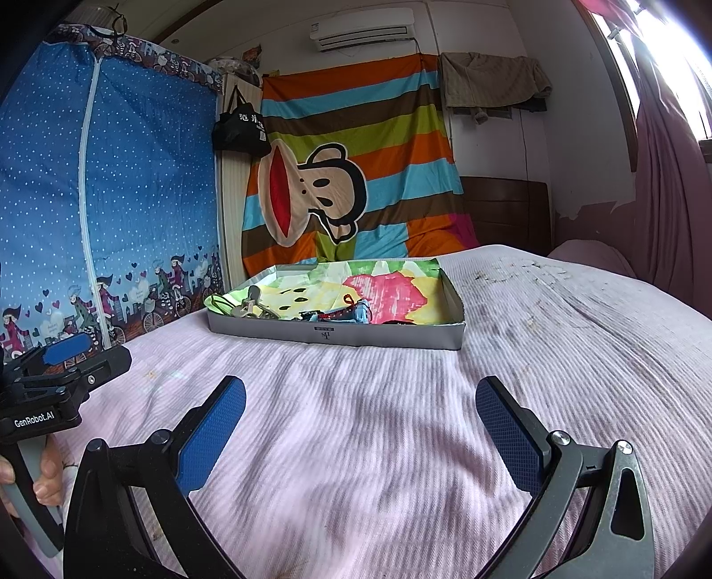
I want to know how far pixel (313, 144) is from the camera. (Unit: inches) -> about 60.7 in
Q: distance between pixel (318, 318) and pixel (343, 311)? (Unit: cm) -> about 3.2 cm
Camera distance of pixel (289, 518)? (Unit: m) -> about 0.120 m
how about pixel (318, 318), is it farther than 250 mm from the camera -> yes
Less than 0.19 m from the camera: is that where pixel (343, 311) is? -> no
